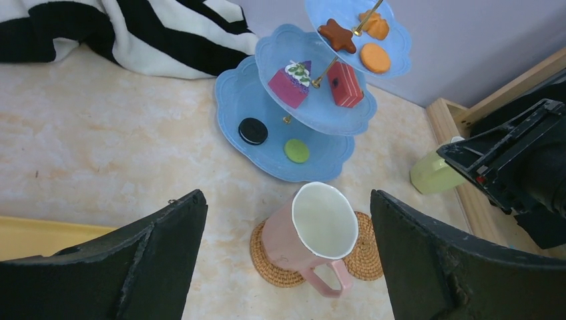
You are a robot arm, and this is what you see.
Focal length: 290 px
How wide should I open the fingers to get around the green cookie @ (298, 153)?
The breadth of the green cookie @ (298, 153) is about 4.4 centimeters.
check: width of the black cookie @ (252, 130) < 3 centimeters?
No
Measure the straight-line distance from the black cookie @ (252, 130) to the pink cup @ (323, 223).
The pink cup @ (323, 223) lies at a distance from the black cookie @ (252, 130) of about 18.8 centimeters.
